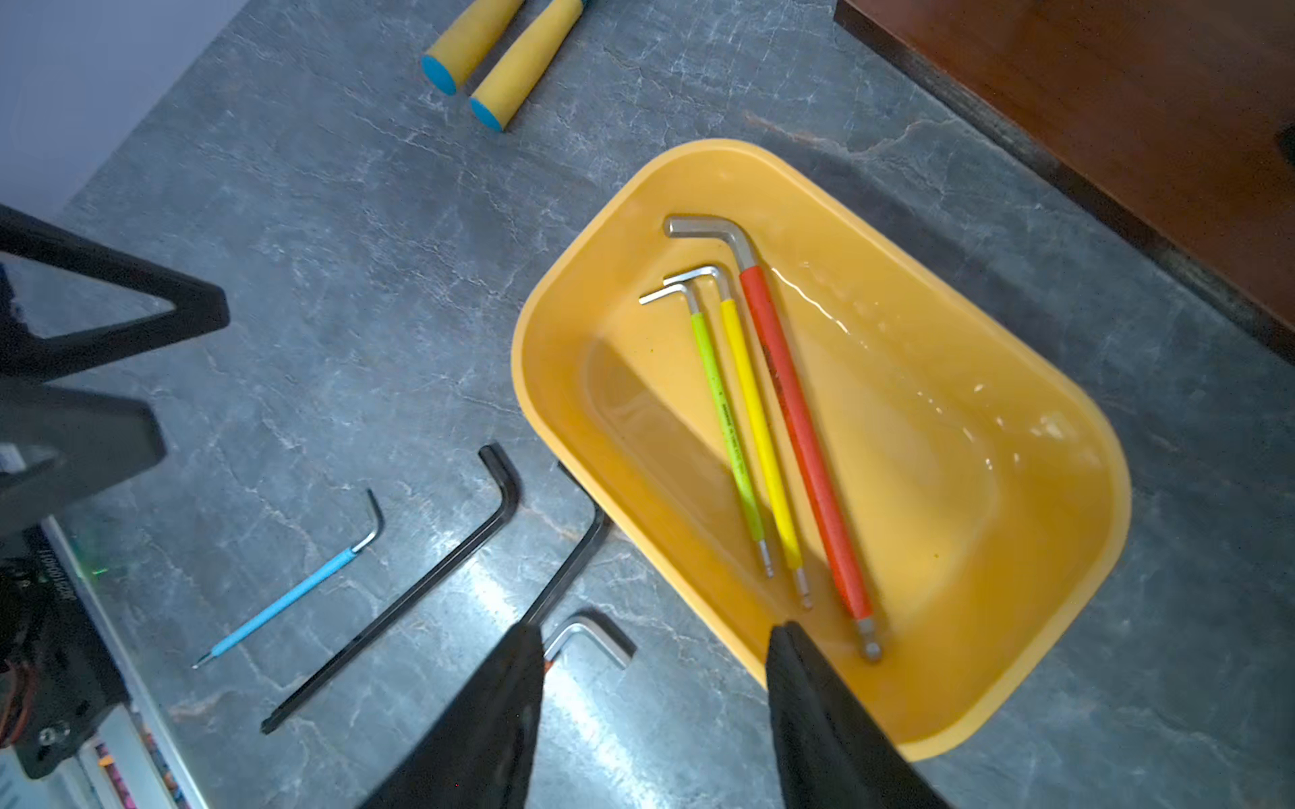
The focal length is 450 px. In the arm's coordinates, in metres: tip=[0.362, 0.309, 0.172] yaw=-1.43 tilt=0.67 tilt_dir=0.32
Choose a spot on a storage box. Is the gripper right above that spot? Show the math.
Storage box: pixel (980, 433)
Going straight down, the gripper lands at: (683, 575)
Gap right in the image ≈ 0.146 m
Gap up in the image ≈ 0.059 m
Image right, in the arm's axes = (cos(yaw), sin(yaw)) = (cos(-1.43), sin(-1.43)) = (0.140, -0.990)
Image up, in the arm's axes = (-sin(yaw), cos(yaw)) = (0.990, 0.140)
Move = gap right × image right + gap up × image up = 0.146 × (0.140, -0.990) + 0.059 × (0.990, 0.140) = (0.079, -0.136) m
Goal = tip + move = (0.362, 0.309) + (0.079, -0.136) = (0.441, 0.173) m
Length of the move = √(0.079² + (-0.136)²) = 0.157 m
Lined up (within 0.02 m)? 0.157 ≥ 0.02, so no
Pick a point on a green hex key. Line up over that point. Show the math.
Green hex key: pixel (724, 420)
Going straight down, the gripper lands at: (683, 575)
Gap right in the image ≈ 0.019 m
Gap up in the image ≈ 0.068 m
Image right, in the arm's axes = (cos(yaw), sin(yaw)) = (cos(-1.43), sin(-1.43)) = (0.140, -0.990)
Image up, in the arm's axes = (-sin(yaw), cos(yaw)) = (0.990, 0.140)
Move = gap right × image right + gap up × image up = 0.019 × (0.140, -0.990) + 0.068 × (0.990, 0.140) = (0.070, -0.009) m
Goal = tip + move = (0.362, 0.309) + (0.070, -0.009) = (0.432, 0.300) m
Length of the move = √(0.070² + (-0.009)²) = 0.071 m
Lined up before the move (within 0.02 m)? 0.071 ≥ 0.02, so no
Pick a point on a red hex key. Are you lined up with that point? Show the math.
Red hex key: pixel (807, 449)
Going straight down, the gripper lands at: (683, 575)
Gap right in the image ≈ 0.061 m
Gap up in the image ≈ 0.053 m
Image right, in the arm's axes = (cos(yaw), sin(yaw)) = (cos(-1.43), sin(-1.43)) = (0.140, -0.990)
Image up, in the arm's axes = (-sin(yaw), cos(yaw)) = (0.990, 0.140)
Move = gap right × image right + gap up × image up = 0.061 × (0.140, -0.990) + 0.053 × (0.990, 0.140) = (0.061, -0.053) m
Goal = tip + move = (0.362, 0.309) + (0.061, -0.053) = (0.423, 0.256) m
Length of the move = √(0.061² + (-0.053)²) = 0.081 m
Lined up (within 0.02 m)? 0.081 ≥ 0.02, so no
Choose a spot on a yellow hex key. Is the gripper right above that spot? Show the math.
Yellow hex key: pixel (761, 441)
Going straight down, the gripper lands at: (683, 575)
Gap right in the image ≈ 0.039 m
Gap up in the image ≈ 0.057 m
Image right, in the arm's axes = (cos(yaw), sin(yaw)) = (cos(-1.43), sin(-1.43)) = (0.140, -0.990)
Image up, in the arm's axes = (-sin(yaw), cos(yaw)) = (0.990, 0.140)
Move = gap right × image right + gap up × image up = 0.039 × (0.140, -0.990) + 0.057 × (0.990, 0.140) = (0.062, -0.031) m
Goal = tip + move = (0.362, 0.309) + (0.062, -0.031) = (0.424, 0.278) m
Length of the move = √(0.062² + (-0.031)²) = 0.069 m
Lined up (within 0.02 m)? 0.069 ≥ 0.02, so no
